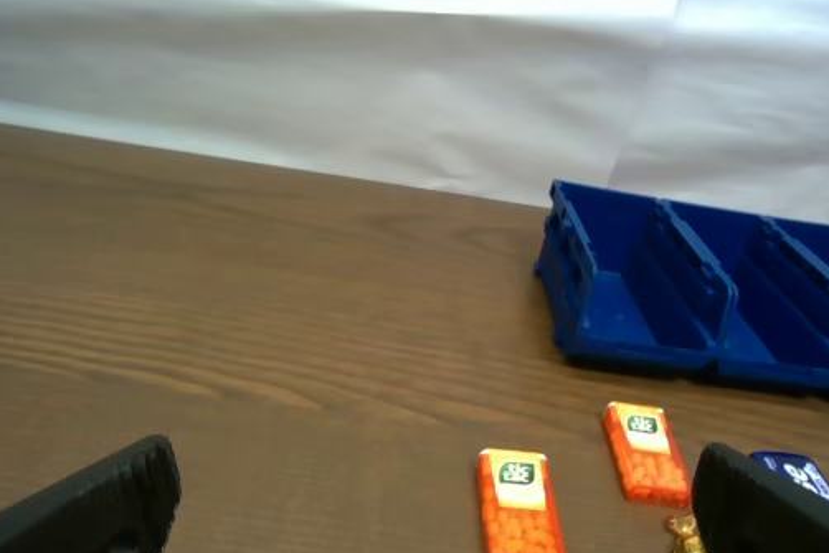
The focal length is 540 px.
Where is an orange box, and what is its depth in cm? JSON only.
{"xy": [519, 507], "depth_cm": 26.8}
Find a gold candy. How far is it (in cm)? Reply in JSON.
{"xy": [676, 524], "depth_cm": 28.6}
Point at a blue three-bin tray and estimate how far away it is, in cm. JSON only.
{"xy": [750, 297], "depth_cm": 47.2}
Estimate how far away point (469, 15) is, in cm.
52.2
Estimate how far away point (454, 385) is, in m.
0.357
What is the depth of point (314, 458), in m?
0.292
